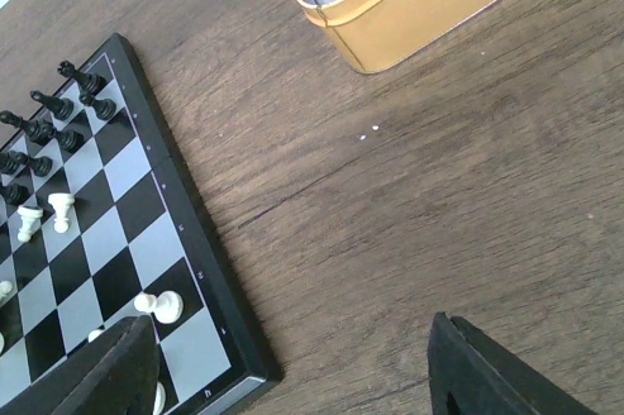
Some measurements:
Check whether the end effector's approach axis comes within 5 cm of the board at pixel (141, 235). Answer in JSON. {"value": false}
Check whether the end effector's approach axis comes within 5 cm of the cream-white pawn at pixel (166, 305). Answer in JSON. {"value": false}
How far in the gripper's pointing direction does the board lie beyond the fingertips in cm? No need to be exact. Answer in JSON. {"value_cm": 17}
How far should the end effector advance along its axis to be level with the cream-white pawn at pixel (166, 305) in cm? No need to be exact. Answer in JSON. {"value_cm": 12}
